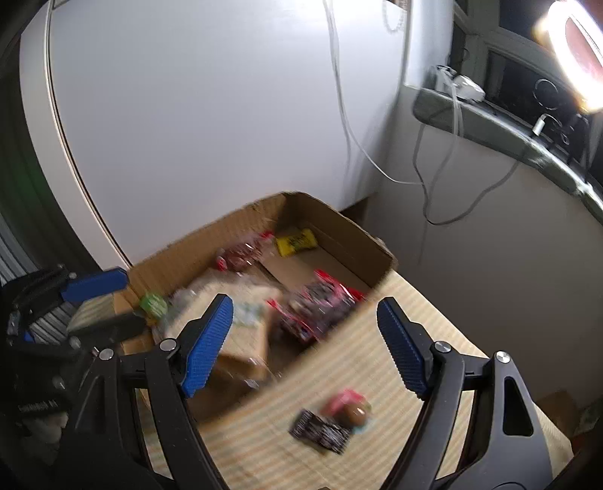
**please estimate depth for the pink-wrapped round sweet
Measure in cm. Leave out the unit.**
15.8

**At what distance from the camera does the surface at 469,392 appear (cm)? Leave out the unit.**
16.2

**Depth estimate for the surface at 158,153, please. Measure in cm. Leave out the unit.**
23.1

